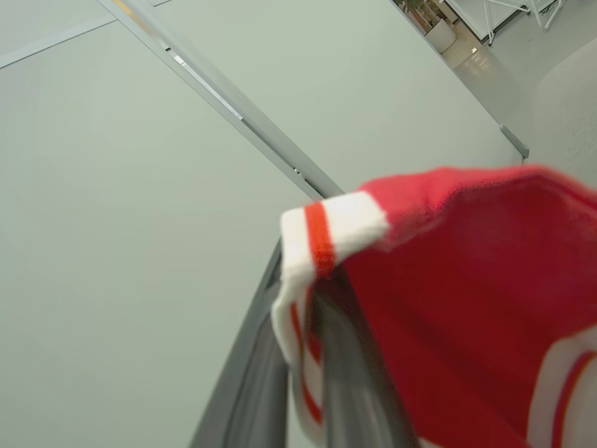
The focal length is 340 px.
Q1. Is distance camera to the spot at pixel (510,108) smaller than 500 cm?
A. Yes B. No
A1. A. Yes

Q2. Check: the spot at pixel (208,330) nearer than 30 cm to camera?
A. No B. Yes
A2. A. No

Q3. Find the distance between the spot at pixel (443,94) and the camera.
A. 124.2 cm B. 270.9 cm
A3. A. 124.2 cm

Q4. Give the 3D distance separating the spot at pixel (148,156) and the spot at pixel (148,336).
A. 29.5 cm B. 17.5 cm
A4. A. 29.5 cm

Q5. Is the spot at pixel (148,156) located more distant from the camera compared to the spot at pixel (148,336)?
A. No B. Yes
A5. B. Yes

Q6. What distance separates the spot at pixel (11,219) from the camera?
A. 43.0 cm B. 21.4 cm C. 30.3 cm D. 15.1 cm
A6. A. 43.0 cm

